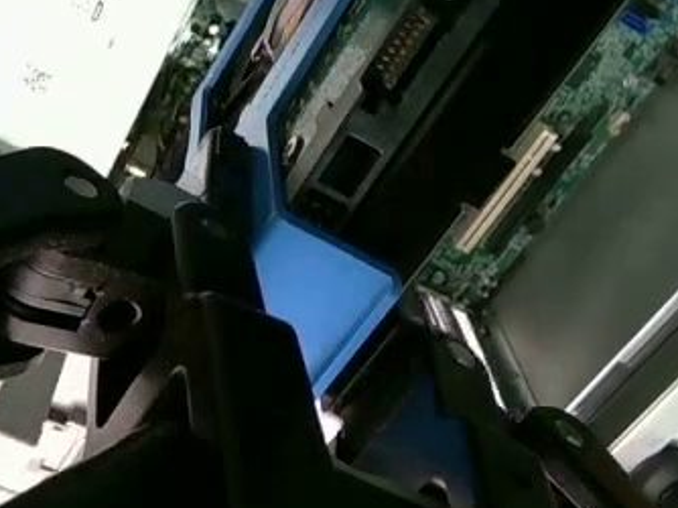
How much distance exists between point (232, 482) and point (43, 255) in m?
0.043

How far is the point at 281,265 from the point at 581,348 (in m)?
0.315

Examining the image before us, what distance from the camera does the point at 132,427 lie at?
0.316 ft

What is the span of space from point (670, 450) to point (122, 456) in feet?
2.070

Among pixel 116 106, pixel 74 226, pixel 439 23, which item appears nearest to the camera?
pixel 74 226

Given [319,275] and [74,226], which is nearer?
[74,226]

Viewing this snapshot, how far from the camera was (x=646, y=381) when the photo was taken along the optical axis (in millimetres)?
371

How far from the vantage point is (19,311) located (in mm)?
101

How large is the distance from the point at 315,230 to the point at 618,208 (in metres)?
0.361

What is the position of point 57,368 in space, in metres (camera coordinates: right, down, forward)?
(-0.165, 0.068, 0.455)

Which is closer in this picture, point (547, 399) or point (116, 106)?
point (116, 106)

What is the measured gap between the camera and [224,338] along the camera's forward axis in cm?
9.0

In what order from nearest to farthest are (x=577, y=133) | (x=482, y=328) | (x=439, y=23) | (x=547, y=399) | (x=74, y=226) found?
(x=74, y=226), (x=439, y=23), (x=547, y=399), (x=577, y=133), (x=482, y=328)

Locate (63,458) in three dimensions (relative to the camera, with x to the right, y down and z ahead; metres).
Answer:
(-0.202, 0.150, 0.567)

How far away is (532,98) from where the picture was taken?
0.124 m

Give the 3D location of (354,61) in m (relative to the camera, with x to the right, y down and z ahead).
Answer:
(0.002, -0.032, 0.137)

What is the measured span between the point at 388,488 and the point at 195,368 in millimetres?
25

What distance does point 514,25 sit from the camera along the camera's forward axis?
0.388ft

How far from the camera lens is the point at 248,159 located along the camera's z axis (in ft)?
0.499

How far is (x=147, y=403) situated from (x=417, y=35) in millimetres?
68

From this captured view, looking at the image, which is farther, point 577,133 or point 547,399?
point 577,133

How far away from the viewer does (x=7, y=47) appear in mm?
285

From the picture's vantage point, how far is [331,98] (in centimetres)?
13.8
